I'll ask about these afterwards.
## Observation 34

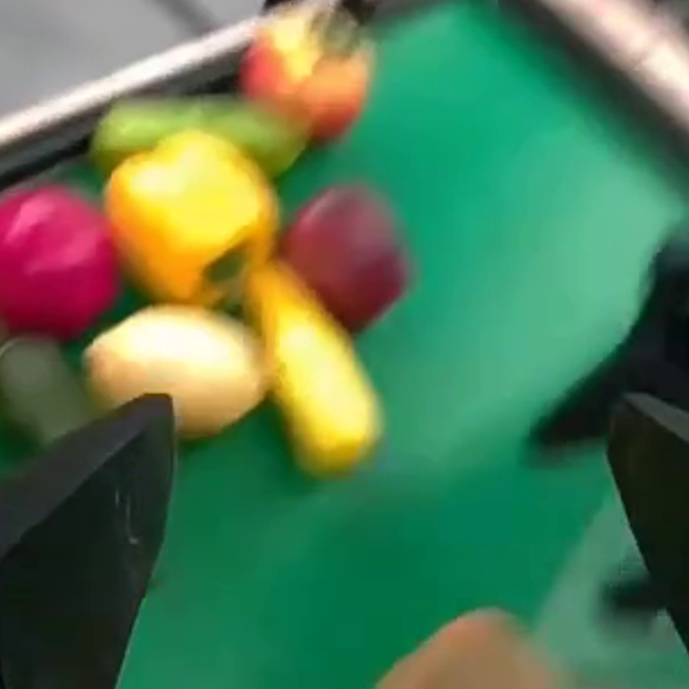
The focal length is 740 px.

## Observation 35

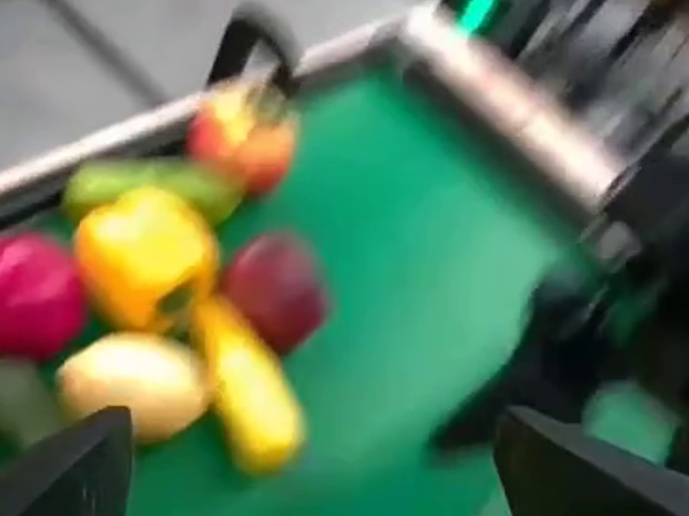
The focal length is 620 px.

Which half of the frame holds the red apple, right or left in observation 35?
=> Left
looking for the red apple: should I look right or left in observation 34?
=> Left
